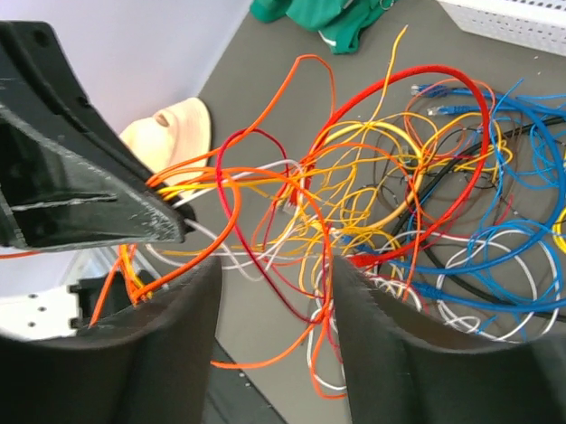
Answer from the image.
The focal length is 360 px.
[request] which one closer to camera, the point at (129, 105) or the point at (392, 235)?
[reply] point at (392, 235)
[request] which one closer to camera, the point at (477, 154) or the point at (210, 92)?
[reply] point at (477, 154)
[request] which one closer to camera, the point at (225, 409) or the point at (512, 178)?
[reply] point at (512, 178)
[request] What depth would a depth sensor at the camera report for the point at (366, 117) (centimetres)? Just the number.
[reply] 47.9
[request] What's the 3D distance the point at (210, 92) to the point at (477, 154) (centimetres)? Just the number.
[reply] 48.7
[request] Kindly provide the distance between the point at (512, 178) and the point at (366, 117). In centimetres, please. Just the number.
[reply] 19.4
